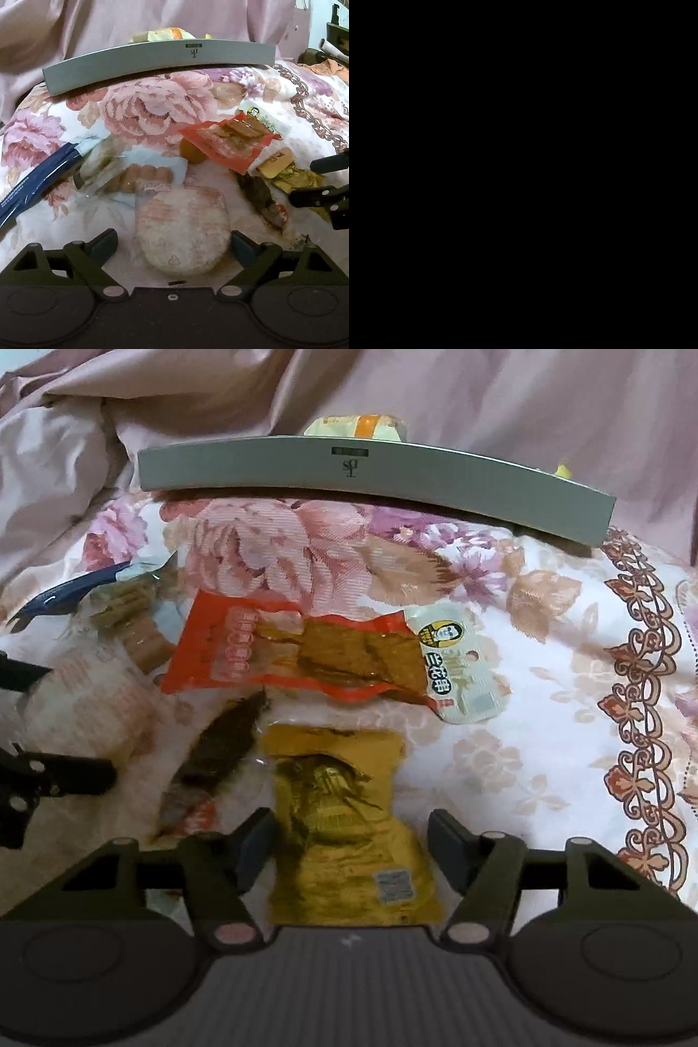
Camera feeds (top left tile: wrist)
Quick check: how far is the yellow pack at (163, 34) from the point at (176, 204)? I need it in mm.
Just about 232 millimetres.
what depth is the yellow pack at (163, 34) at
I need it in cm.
It's 22.9 centimetres away.
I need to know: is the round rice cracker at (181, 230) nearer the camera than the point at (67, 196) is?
yes
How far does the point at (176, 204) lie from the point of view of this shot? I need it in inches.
Maybe 5.8 inches.
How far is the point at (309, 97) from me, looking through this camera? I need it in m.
I'd estimate 0.303 metres.
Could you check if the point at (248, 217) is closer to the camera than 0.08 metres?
no
